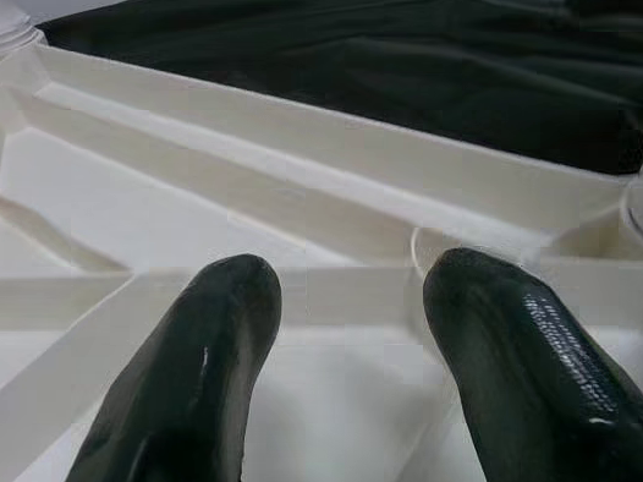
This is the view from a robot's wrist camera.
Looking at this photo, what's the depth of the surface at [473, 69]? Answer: 0.307 m
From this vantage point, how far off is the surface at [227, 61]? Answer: 0.338 m
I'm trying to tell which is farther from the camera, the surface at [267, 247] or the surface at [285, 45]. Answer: the surface at [285, 45]
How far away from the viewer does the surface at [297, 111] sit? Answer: 0.227 m
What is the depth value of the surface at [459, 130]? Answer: 0.253 m
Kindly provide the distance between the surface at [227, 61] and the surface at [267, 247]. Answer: 0.191 m
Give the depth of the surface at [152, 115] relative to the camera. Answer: 0.291 m
